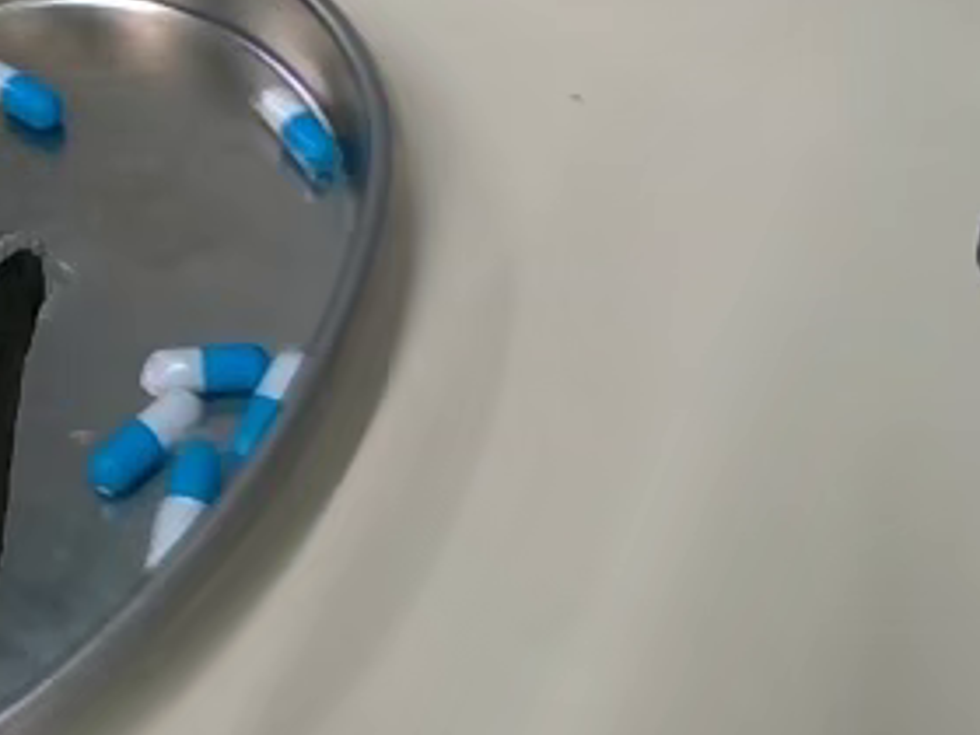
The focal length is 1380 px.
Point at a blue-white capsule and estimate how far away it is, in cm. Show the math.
Location: (127, 456)
Edges: (95, 490), (191, 394)
Span in the image = √((191 - 95)² + (490 - 394)²) = 136 px
True span ≈ 2.1 cm
Depth = focal length × true span / span in the image = 1380 × 2.1 / 136 = 21.3 cm
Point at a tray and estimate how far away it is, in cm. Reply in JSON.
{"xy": [166, 211], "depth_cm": 24.4}
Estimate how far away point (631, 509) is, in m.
0.213
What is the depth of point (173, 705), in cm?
18.8
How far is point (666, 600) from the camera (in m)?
0.204
